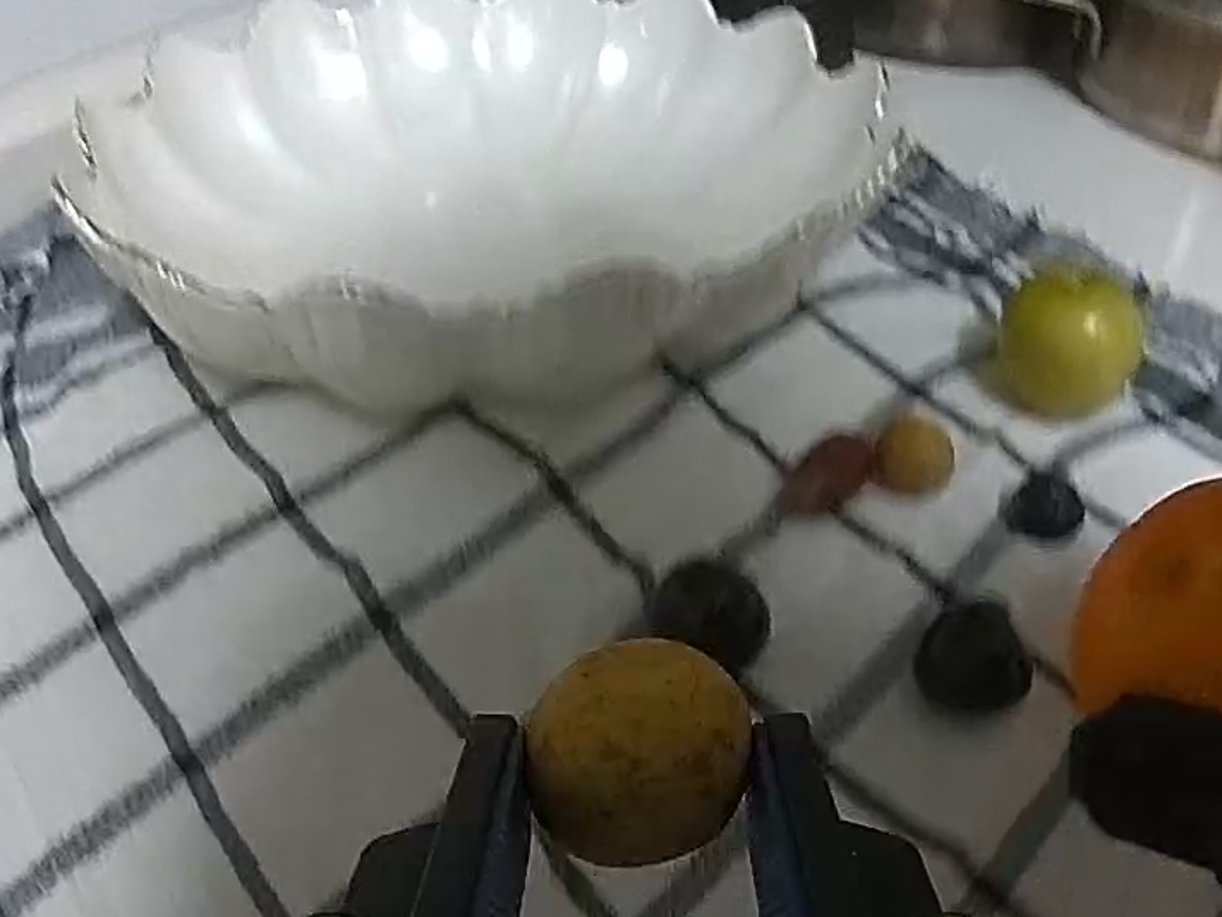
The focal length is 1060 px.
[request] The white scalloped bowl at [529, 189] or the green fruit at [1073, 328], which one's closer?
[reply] Looks like the green fruit.
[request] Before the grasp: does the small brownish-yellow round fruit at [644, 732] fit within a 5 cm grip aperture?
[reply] Yes
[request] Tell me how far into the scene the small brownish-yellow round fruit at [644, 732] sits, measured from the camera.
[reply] The small brownish-yellow round fruit at [644, 732] sits about 109 mm away.
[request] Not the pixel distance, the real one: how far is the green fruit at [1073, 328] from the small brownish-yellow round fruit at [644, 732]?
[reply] Approximately 240 mm.
